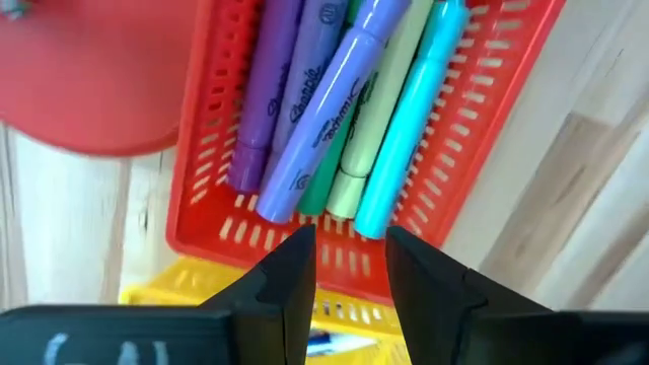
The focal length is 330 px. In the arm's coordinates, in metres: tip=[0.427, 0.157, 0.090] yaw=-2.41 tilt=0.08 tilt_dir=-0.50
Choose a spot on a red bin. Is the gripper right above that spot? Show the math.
Red bin: pixel (212, 219)
Spot straight below the gripper: (349, 188)
Offset right in the image ~ -0.065 m
Offset up in the image ~ -0.009 m
Image right, in the arm's axes = (cos(yaw), sin(yaw)) = (cos(-2.41), sin(-2.41)) = (-0.744, -0.668)
Image up, in the arm's axes = (-sin(yaw), cos(yaw)) = (0.668, -0.744)
Move = offset right * image right + offset up * image up = -0.065 * (-0.744, -0.668) + (-0.009) * (0.668, -0.744) = (0.042, 0.050) m
Target = tip + move = (0.427, 0.157) + (0.042, 0.050) = (0.469, 0.207) m
Length of the move = sqrt(0.042**2 + 0.050**2) = 0.065 m
Lined up (within 0.02 m)? 0.065 >= 0.02, so no
